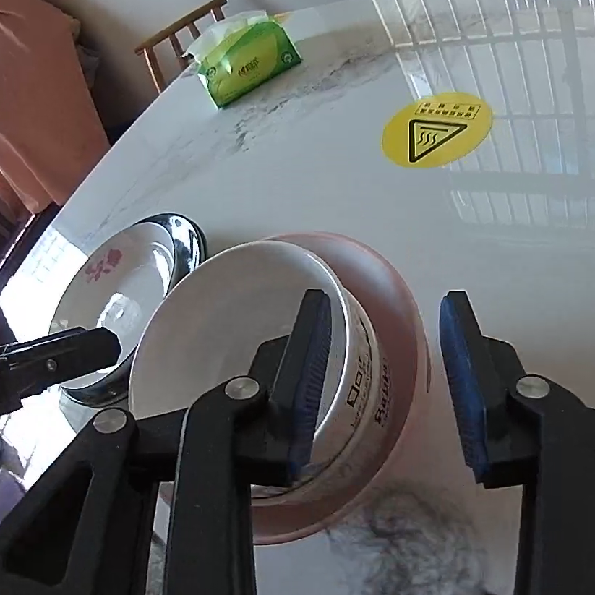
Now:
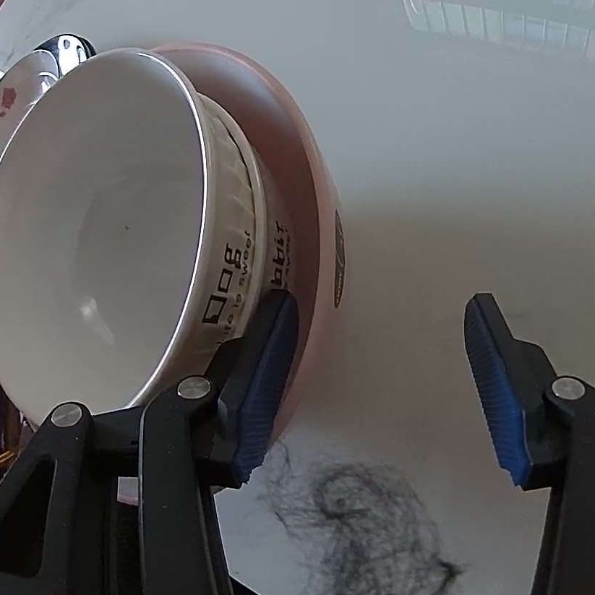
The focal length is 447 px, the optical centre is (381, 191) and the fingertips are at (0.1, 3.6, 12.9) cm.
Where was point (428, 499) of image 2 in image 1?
[483, 530]
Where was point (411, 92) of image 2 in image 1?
[472, 265]
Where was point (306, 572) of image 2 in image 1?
[346, 590]
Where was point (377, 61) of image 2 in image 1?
[442, 244]
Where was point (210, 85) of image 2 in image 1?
[338, 268]
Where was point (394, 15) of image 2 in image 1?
[449, 211]
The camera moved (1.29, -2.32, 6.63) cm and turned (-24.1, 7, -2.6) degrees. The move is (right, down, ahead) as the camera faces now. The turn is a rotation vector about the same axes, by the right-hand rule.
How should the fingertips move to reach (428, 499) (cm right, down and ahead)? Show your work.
Same point in image 1: (483, 530)
Lens distortion: too large to triangulate
Depth by eye ≈ 13.7 cm
Right of the camera ≈ 1.7 cm
Down from the camera ≈ 11.5 cm
Offset = (right, down, depth) - fingertips = (1.7, 11.5, 13.7) - (0.1, 3.6, 12.9) = (1.6, 7.9, 0.8) cm
Between the fingers? no
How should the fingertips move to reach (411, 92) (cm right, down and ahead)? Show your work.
Same point in image 1: (472, 265)
Lens distortion: too large to triangulate
Depth by eye ≈ 19.6 cm
Right of the camera ≈ 1.3 cm
Down from the camera ≈ -4.5 cm
Offset = (right, down, depth) - fingertips = (1.3, -4.5, 19.6) - (0.1, 3.6, 12.9) = (1.2, -8.1, 6.7) cm
Between the fingers? no
